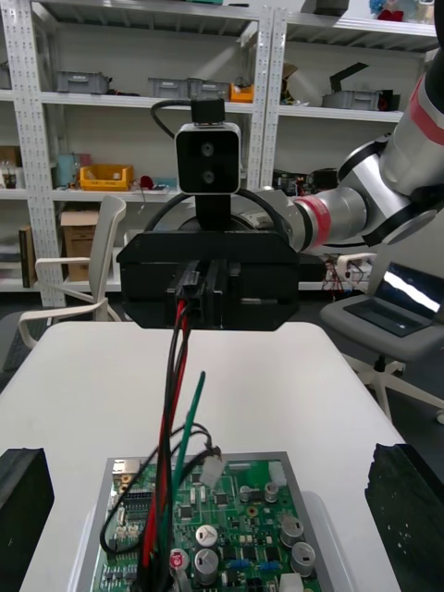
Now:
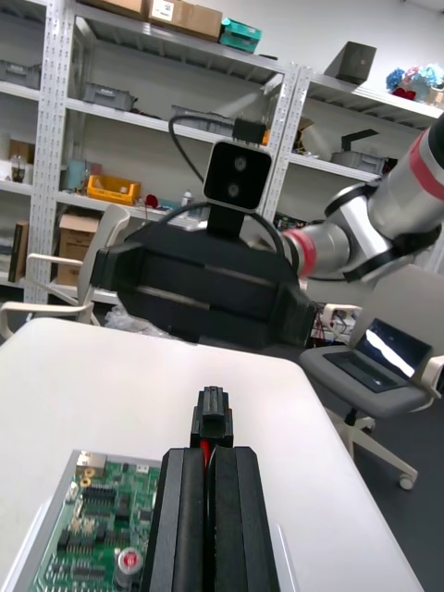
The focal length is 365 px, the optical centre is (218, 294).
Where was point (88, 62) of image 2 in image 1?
[54, 49]
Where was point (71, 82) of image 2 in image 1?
[42, 75]
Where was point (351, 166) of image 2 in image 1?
[344, 107]
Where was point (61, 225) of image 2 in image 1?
[62, 223]
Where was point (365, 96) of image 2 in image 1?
[349, 27]
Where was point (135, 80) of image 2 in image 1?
[106, 59]
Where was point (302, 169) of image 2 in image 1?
[294, 120]
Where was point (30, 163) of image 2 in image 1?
[19, 166]
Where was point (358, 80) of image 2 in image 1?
[338, 12]
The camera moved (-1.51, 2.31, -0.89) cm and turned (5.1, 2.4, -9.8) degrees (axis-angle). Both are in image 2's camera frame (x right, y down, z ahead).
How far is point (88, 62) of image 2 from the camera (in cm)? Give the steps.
Same point in image 1: (54, 49)
Lens distortion: too large to triangulate
Depth: about 254.1 cm
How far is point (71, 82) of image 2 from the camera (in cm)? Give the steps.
Same point in image 1: (42, 75)
Lens distortion: small
Without the rotation = (42, 75) rotated by (-5.1, -2.4, 9.8) degrees = (69, 87)
Shift in y = 87 - 82 = 5 px, too small to triangulate
Depth: about 233.0 cm
